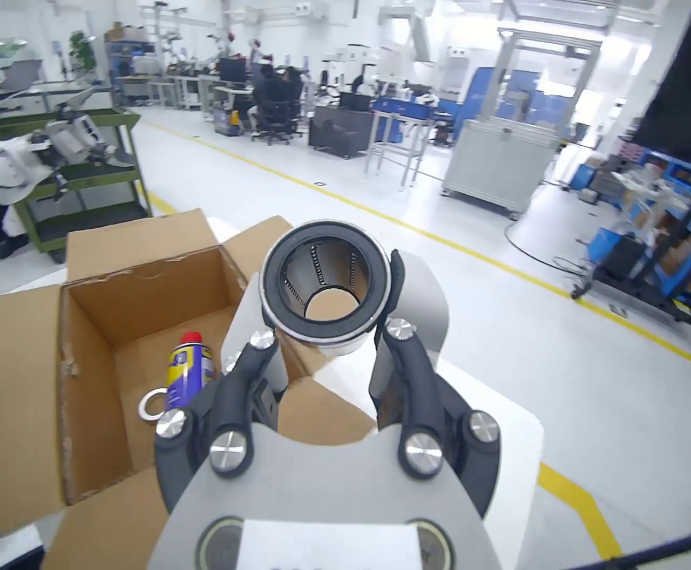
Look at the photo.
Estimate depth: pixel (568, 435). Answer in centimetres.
97.3
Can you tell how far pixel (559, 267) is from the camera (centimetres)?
204.2
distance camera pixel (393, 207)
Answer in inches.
106.2
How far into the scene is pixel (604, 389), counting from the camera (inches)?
45.8
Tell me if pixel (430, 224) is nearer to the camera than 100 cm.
no
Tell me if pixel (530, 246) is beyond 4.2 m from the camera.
no
